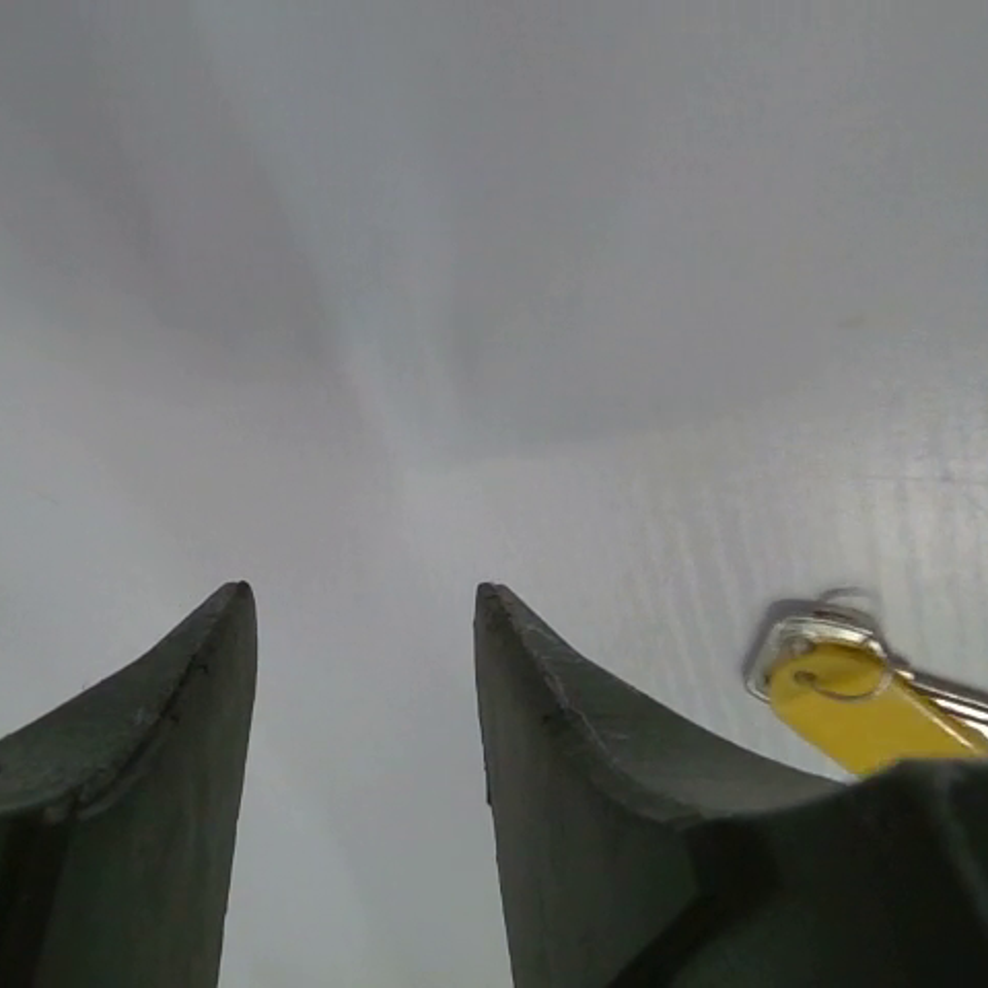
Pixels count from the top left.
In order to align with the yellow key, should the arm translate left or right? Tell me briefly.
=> Confirmed: right.
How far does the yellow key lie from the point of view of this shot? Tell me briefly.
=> Roughly 6.4in.
